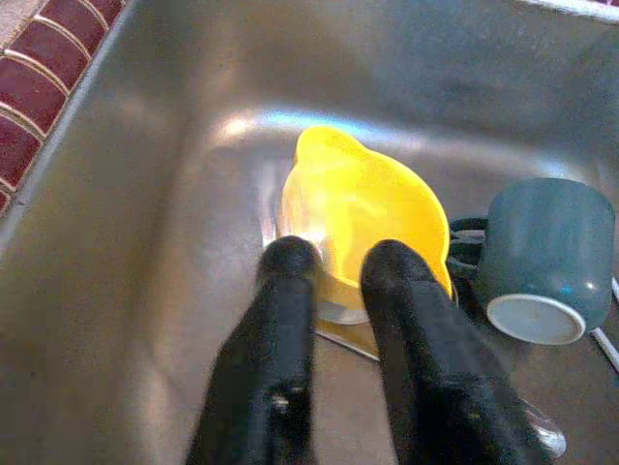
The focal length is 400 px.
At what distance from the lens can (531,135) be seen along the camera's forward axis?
1.115 ft

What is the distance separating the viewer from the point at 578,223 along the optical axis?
0.800 ft

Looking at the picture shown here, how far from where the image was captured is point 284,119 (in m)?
0.299

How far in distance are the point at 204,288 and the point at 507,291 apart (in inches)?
7.40

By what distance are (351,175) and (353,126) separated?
3.01 inches

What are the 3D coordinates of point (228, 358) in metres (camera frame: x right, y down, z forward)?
(-0.013, 0.020, 0.063)

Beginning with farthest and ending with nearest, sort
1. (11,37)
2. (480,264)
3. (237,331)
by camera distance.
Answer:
(480,264) → (11,37) → (237,331)

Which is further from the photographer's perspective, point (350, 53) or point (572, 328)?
point (350, 53)

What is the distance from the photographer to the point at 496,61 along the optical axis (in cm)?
28.4

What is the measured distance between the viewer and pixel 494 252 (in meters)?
0.258

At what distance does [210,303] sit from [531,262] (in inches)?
7.77

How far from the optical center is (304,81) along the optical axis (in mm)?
290

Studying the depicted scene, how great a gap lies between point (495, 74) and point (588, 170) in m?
0.137

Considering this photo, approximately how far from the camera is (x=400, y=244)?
0.317 ft

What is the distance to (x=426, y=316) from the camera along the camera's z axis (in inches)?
2.71

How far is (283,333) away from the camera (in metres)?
0.064

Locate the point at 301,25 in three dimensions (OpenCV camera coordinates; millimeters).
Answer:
(-7, -139, 259)

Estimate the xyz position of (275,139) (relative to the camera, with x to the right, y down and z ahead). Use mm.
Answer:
(-28, -72, 298)

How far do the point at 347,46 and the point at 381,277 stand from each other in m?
0.235

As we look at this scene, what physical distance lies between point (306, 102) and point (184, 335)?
0.191 metres

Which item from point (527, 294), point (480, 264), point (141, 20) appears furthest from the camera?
point (480, 264)

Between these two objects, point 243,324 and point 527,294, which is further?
point 527,294
